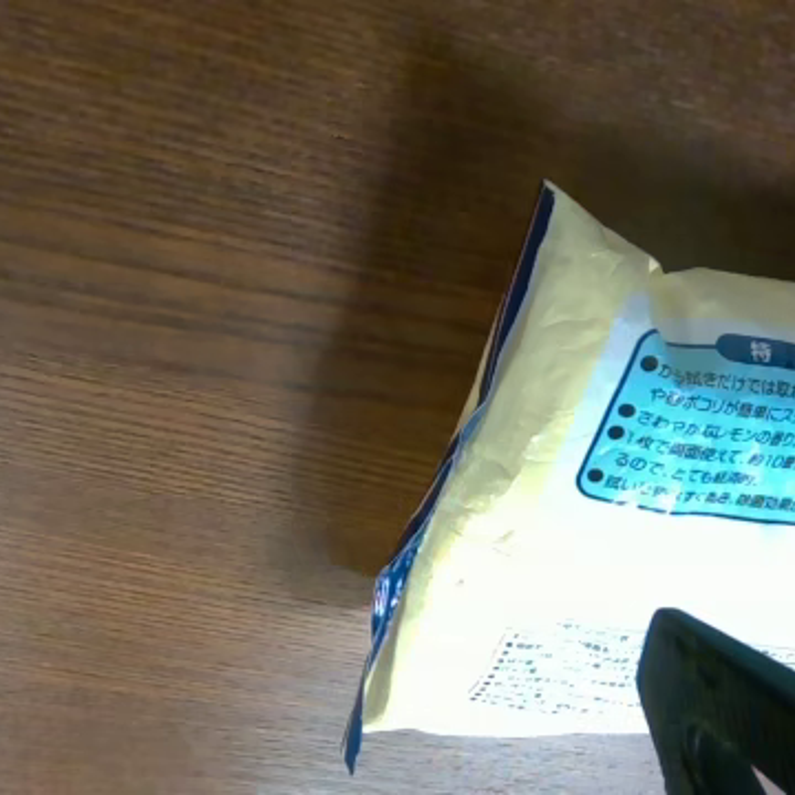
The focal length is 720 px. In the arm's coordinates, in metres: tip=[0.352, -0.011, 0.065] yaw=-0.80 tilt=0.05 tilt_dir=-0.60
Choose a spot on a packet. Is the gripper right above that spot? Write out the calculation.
Packet: pixel (721, 460)
Going straight down, the gripper lands at: (272, 401)
Offset right in the picture ≈ 0.082 m
Offset up in the picture ≈ 0.005 m (measured in the arm's xy plane; from this camera angle, the point appears below the landing spot)
Picture right, in the arm's axes = (cos(yaw), sin(yaw)) = (cos(-0.80), sin(-0.80)) = (0.697, -0.717)
Picture up, in the arm's axes = (-sin(yaw), cos(yaw)) = (0.717, 0.697)
Move = offset right * picture right + offset up * picture up = 0.082 * (0.697, -0.717) + 0.005 * (0.717, 0.697) = (0.061, -0.055) m
New position = tip + move = (0.352, -0.011) + (0.061, -0.055) = (0.413, -0.066) m
Length of the move = sqrt(0.061^2 + (-0.055)^2) = 0.082 m
Lined up (within 0.02 m)? 0.082 >= 0.02, so no
